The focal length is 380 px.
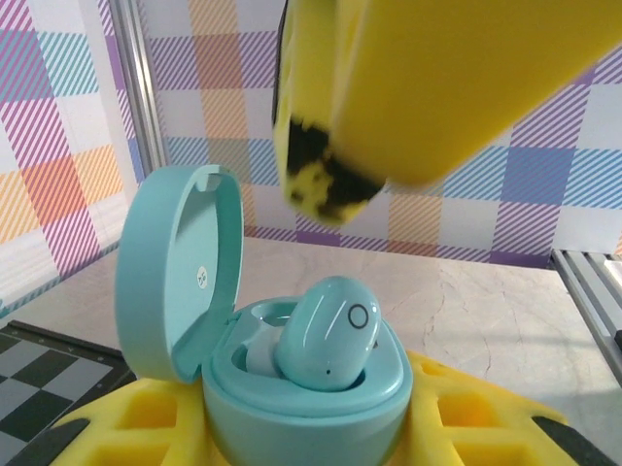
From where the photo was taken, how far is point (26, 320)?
0.48m

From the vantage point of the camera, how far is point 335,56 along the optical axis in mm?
86

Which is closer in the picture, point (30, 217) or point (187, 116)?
point (30, 217)

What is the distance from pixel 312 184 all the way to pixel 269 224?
2.265 ft

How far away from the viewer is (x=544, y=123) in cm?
55.0

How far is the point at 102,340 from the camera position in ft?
1.46

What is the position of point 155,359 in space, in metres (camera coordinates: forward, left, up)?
(0.060, 0.024, -0.020)

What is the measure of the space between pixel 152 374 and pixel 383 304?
0.45 m

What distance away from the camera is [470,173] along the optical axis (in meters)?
0.61

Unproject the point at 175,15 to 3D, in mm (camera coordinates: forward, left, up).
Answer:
(651, 224, 378)

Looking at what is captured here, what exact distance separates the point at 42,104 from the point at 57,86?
0.04 m

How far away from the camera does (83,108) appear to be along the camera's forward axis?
620 mm

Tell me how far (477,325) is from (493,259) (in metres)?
0.24

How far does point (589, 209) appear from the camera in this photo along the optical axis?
1.886 feet

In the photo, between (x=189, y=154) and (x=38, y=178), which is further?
(x=189, y=154)

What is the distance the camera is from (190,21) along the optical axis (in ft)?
2.13

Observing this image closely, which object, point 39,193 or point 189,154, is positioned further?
point 189,154
